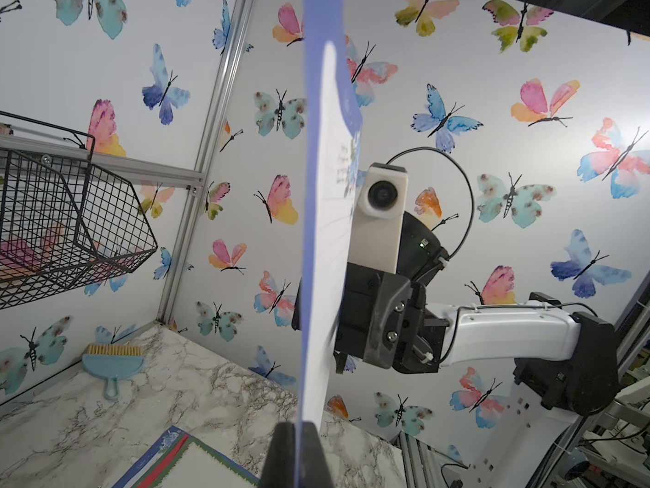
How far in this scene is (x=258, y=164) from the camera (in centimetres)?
79.2

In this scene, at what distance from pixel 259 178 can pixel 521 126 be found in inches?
23.28

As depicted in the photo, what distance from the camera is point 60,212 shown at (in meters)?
0.421

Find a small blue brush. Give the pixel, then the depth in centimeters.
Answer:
(112, 360), 60.7 centimeters

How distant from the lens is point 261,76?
76.1cm

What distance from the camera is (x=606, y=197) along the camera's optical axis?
72.0cm

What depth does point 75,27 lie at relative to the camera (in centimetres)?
38.0

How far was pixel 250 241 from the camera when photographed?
82.2cm

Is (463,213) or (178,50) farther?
(463,213)

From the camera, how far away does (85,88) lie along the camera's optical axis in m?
0.419

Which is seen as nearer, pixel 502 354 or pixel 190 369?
pixel 502 354

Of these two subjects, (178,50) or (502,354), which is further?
(178,50)

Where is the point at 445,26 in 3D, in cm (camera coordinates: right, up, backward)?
(24.8, 42.9, -71.1)

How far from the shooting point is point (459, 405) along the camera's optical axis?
828 mm

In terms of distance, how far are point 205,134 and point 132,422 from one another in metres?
0.616

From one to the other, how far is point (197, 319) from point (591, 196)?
990 mm

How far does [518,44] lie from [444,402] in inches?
30.74

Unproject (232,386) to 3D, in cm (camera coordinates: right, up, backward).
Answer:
(-22.7, -32.5, -71.6)
